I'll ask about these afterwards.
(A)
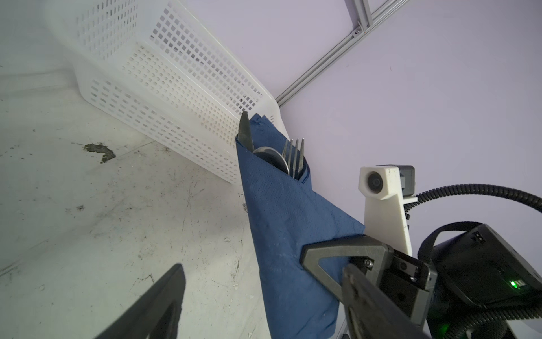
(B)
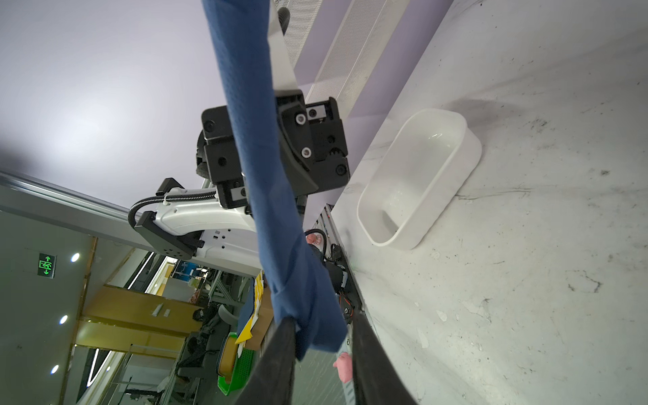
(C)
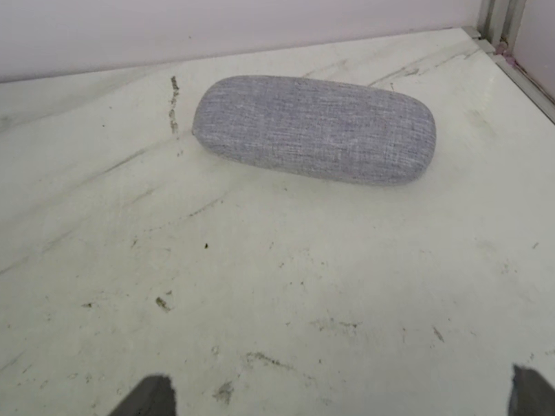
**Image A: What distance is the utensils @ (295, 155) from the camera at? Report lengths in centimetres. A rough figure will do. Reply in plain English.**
The utensils @ (295, 155) lies at roughly 17 cm from the camera.

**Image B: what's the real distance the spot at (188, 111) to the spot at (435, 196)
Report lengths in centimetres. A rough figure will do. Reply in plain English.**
As the crow flies, the spot at (188, 111) to the spot at (435, 196) is 65 cm.

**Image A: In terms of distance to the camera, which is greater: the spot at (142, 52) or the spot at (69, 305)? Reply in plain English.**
Of the spot at (142, 52) and the spot at (69, 305), the one sitting further away is the spot at (142, 52).

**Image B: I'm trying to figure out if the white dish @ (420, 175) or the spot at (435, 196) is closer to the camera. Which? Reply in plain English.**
Comparing the white dish @ (420, 175) and the spot at (435, 196), the smaller distance from the camera belongs to the spot at (435, 196).

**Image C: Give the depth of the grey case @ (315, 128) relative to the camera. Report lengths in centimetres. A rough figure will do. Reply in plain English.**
The grey case @ (315, 128) appears at a camera distance of 29 cm.

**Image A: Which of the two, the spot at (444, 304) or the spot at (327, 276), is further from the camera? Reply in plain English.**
Between the spot at (444, 304) and the spot at (327, 276), the one lying at greater depth is the spot at (444, 304).

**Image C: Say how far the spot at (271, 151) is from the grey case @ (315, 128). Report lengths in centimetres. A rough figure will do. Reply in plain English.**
A straight line from the spot at (271, 151) to the grey case @ (315, 128) would be 3 cm long.

